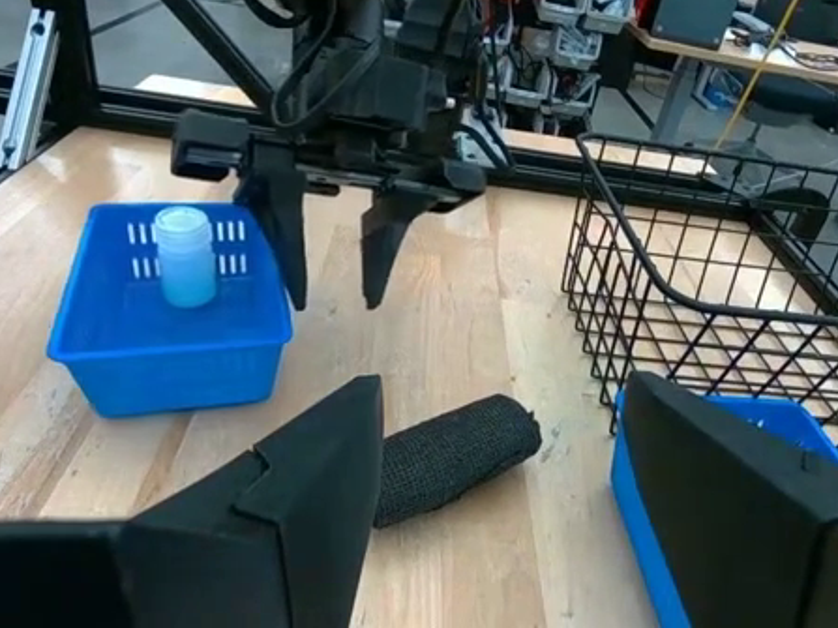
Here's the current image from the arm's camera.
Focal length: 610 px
The distance from the bottle at (182, 259) to the tray at (122, 366) is 108 millimeters.
Of the two, the tray and the bottle, the farther is the bottle.
